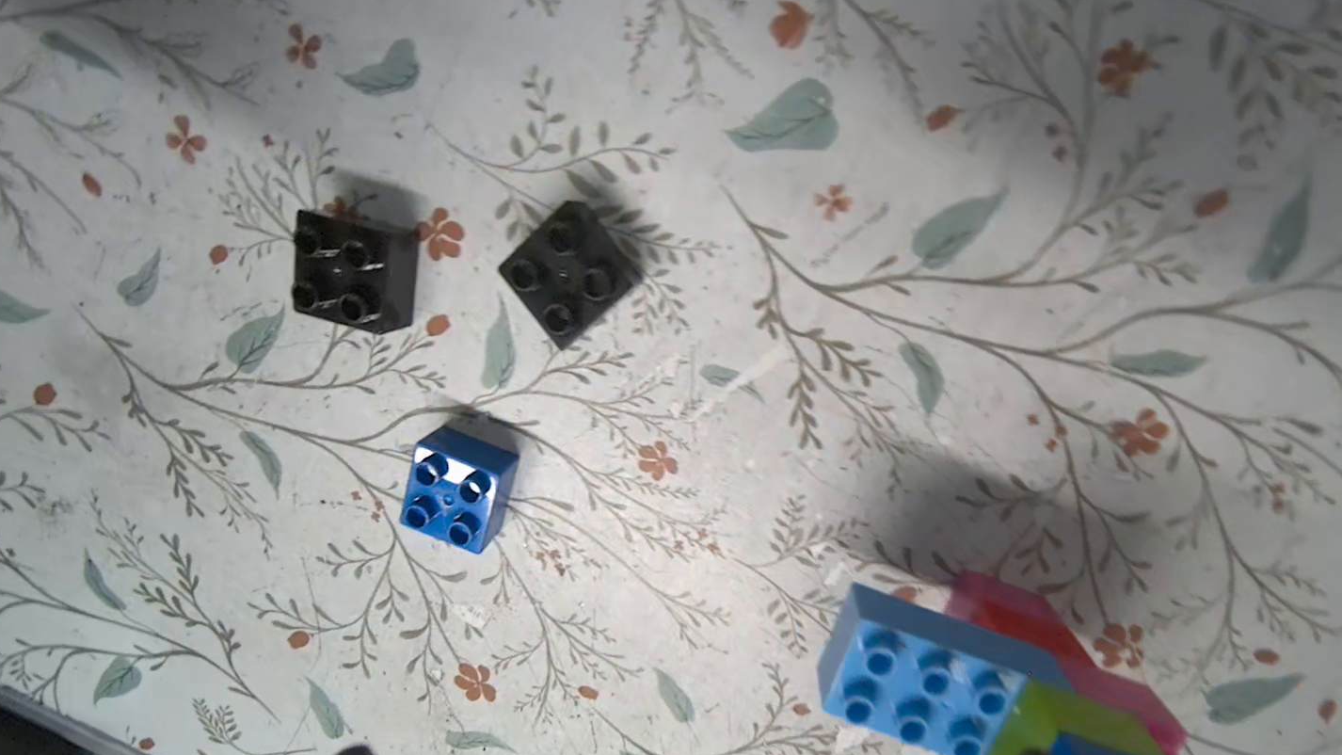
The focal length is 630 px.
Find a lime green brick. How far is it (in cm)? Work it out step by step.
Pixel: (1054, 711)
Opposite edges: (990, 749), (1136, 717)
Span in pixels = sqrt((1136 - 990)**2 + (749 - 717)**2) = 149 px
True span ~ 3.9 cm
Distance = focal length * true span / span in pixels = 630 * 3.9 / 149 = 16.5 cm
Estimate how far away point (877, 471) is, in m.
0.223
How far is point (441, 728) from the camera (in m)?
0.273
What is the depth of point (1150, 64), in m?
0.183
